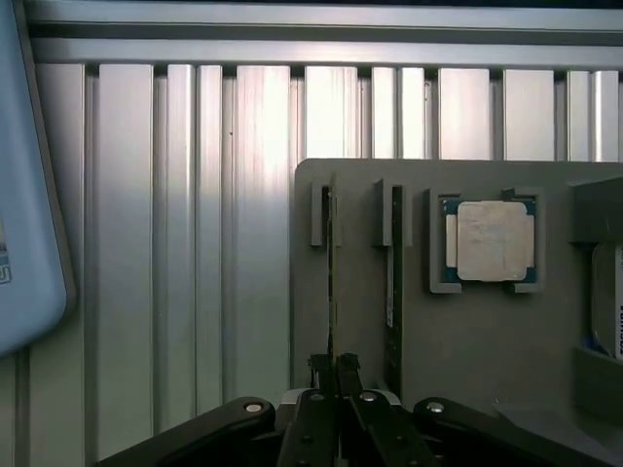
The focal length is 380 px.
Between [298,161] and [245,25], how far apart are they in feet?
0.282

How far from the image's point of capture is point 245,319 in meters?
0.221

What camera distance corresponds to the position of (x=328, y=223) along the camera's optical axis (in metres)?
0.209

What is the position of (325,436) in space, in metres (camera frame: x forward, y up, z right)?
(0.086, -0.045, 0.003)

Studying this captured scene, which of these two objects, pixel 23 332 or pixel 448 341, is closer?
pixel 23 332

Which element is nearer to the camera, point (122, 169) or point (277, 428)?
point (277, 428)

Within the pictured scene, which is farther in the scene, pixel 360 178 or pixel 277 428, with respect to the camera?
pixel 360 178

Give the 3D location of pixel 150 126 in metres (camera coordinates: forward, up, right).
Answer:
(0.222, 0.065, -0.093)

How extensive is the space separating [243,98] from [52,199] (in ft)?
0.382

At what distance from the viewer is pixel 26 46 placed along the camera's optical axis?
0.663ft

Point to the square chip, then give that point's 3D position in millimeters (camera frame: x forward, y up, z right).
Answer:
(491,241), at (205, -2, 97)

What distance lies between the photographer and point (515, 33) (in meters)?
0.229

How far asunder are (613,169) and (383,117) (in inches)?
5.51

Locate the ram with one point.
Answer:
[331, 272]

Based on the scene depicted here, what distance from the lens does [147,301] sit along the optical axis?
22.0 cm

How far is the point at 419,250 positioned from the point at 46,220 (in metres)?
0.196

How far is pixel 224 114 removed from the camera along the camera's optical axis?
22.6cm

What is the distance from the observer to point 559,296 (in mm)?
219

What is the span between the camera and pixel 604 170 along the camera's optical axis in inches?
8.81
